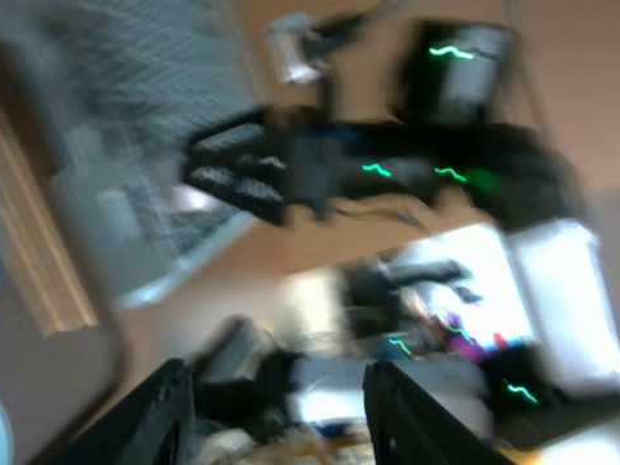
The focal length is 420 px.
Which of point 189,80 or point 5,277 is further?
point 189,80

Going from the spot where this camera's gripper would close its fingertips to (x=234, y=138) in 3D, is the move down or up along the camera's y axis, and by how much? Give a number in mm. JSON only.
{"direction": "up", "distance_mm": 93}

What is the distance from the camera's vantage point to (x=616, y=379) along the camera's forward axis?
39.6 centimetres

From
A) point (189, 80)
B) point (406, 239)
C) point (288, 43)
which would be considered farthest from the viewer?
point (406, 239)

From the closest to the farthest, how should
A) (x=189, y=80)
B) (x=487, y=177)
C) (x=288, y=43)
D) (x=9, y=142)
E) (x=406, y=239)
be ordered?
(x=288, y=43) → (x=487, y=177) → (x=9, y=142) → (x=189, y=80) → (x=406, y=239)

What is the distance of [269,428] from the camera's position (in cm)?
48.3

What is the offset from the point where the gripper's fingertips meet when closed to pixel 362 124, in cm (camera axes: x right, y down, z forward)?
(4.6, -11.2, 21.2)

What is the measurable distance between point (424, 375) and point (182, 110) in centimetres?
49.1

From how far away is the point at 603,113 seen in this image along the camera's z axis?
32.40 inches

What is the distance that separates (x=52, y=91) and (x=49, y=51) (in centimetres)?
4.9

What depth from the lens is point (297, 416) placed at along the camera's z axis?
47.0cm

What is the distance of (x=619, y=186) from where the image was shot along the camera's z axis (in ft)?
2.821

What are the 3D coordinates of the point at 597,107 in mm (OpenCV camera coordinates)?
(535, -233, 821)

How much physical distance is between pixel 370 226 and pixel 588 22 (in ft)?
1.796

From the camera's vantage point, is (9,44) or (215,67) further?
(215,67)

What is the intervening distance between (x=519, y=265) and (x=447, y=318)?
235.3 cm

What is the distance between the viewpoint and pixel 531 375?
0.418 metres

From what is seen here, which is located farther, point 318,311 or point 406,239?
point 318,311

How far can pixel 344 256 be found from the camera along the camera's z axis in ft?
3.374

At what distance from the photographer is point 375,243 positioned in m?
1.001

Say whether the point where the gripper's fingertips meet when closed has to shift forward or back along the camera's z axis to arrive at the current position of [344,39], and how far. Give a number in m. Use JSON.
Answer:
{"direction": "forward", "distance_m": 0.171}

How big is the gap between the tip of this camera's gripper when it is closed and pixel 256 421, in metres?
0.434

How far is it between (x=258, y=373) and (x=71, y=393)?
0.199 m

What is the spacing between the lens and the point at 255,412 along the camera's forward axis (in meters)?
0.481

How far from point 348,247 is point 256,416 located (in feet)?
1.918

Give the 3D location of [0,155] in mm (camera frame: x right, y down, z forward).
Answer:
(-303, -75, 384)

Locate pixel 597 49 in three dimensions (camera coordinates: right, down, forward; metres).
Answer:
(0.515, -0.329, 0.791)
